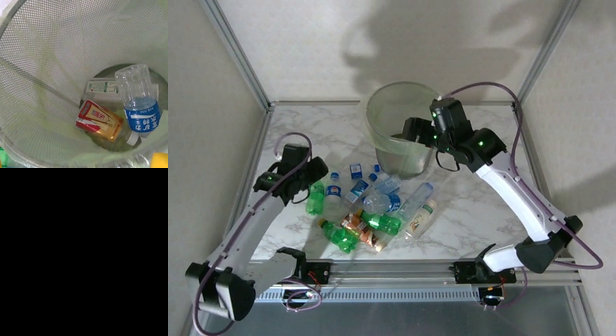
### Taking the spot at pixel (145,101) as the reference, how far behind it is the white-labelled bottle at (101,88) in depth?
About 6.4 centimeters.

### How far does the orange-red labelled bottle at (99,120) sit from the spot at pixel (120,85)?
About 8.3 centimeters.

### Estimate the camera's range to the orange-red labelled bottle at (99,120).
About 36.1 centimeters.

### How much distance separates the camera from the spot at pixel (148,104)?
About 32.9 centimeters.

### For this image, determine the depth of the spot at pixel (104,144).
About 38.2 centimeters.

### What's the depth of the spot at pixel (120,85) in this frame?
About 34.9 centimeters.

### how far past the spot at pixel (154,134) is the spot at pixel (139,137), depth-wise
About 22.6 centimeters.

